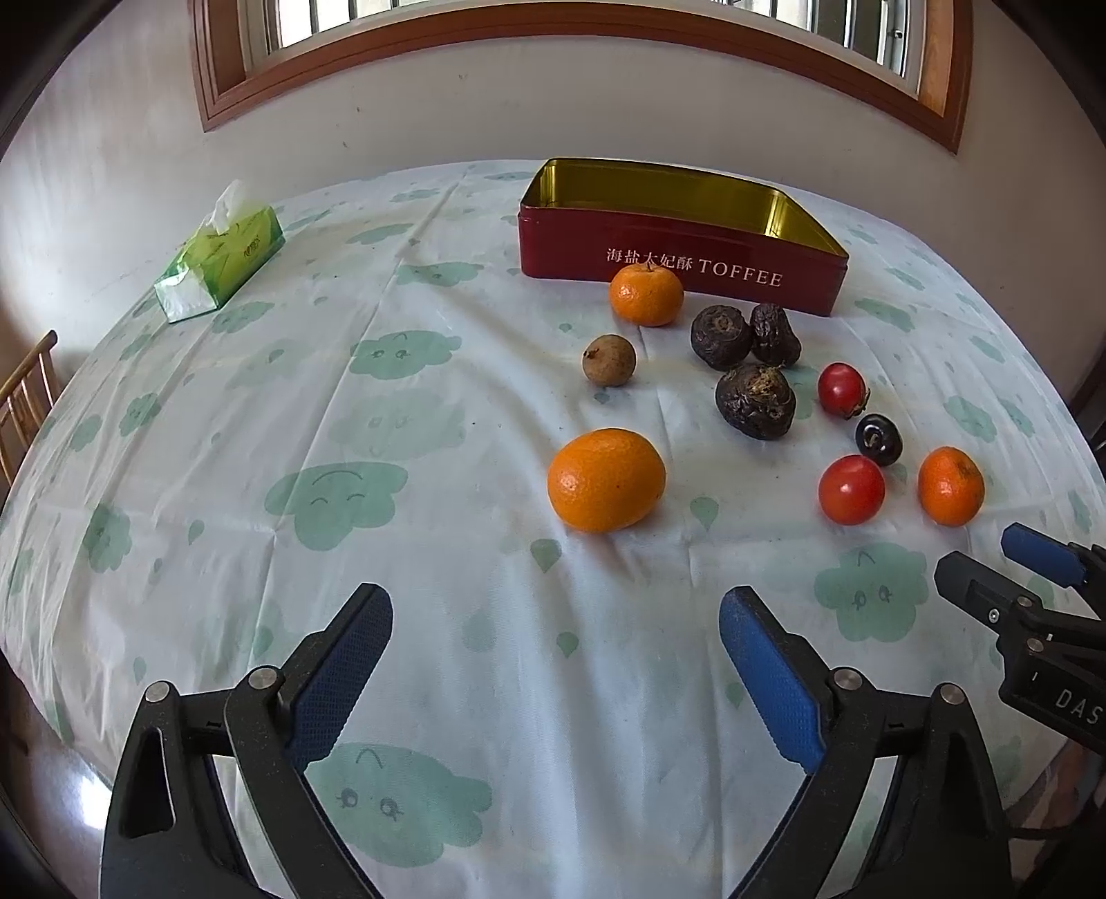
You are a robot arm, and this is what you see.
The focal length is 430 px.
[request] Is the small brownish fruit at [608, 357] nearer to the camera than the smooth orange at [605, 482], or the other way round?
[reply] The smooth orange
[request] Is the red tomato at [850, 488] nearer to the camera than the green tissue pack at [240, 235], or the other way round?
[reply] The red tomato
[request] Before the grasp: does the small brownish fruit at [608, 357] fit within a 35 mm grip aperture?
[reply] Yes
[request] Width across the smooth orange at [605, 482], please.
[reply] 0.041 m
